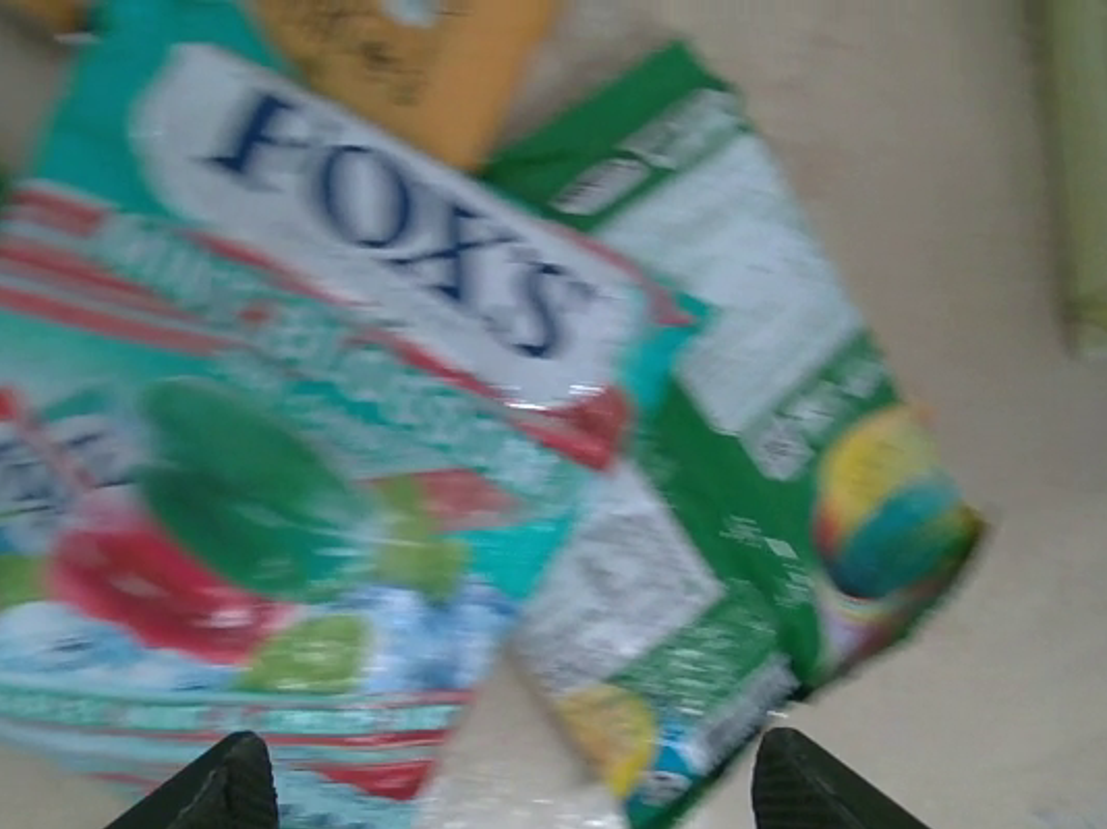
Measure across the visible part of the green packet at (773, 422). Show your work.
True span ≈ 16.0 cm
Endpoints: (591, 100), (896, 640)
Span in pixels = sqrt((896 - 591)^2 + (640 - 100)^2) = 620 px
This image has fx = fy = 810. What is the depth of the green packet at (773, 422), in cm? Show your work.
Distance from the camera = focal length * true span / span in pixels = 810 * 16.0 / 620 = 20.9 cm
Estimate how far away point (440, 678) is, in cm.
16.6
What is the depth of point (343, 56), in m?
0.171
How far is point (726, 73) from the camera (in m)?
0.233
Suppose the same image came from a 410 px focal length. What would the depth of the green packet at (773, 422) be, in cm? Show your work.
Distance from the camera = focal length * true span / span in pixels = 410 * 16.0 / 620 = 10.6 cm
